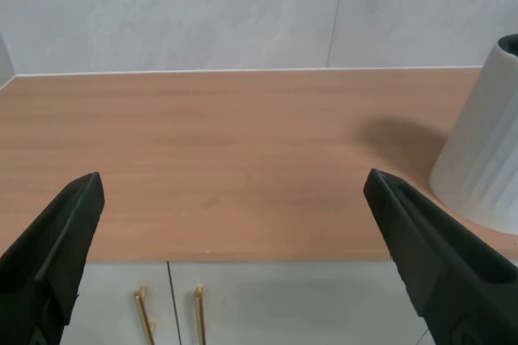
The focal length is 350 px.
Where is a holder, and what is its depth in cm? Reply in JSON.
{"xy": [504, 141], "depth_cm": 39.8}
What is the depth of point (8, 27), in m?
0.833
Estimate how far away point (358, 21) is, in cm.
83.5
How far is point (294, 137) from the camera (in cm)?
63.8
